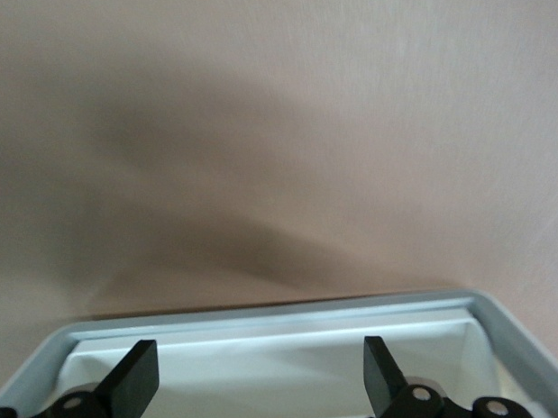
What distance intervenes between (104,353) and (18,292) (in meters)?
0.074

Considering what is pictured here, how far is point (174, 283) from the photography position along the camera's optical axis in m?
0.227

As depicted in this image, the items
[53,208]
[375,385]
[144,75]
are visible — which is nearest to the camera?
[375,385]

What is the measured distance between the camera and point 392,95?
179 mm

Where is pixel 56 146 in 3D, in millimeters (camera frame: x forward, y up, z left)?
(192, 34, 122)

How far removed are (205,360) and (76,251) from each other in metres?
0.106

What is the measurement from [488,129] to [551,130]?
34 mm

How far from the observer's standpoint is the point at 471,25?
6.55 inches

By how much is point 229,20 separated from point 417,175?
0.127 m

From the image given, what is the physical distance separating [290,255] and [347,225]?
0.040 metres

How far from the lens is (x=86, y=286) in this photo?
228 millimetres

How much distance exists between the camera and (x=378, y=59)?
0.173 metres

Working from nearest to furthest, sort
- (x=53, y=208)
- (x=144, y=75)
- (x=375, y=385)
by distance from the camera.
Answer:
1. (x=375, y=385)
2. (x=144, y=75)
3. (x=53, y=208)

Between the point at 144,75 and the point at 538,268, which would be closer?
the point at 144,75

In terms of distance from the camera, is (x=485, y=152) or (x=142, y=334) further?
(x=142, y=334)

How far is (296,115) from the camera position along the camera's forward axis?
184 millimetres

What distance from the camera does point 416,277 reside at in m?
0.223

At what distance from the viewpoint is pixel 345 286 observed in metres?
0.226

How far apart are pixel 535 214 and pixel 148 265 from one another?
0.239 meters

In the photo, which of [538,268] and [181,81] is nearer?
[181,81]

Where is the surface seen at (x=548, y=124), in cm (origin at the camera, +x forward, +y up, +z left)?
(18.4, 4.5, -14.5)

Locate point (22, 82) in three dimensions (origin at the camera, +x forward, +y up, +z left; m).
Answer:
(0.179, 0.064, 0.130)

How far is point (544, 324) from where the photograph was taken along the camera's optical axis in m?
0.237
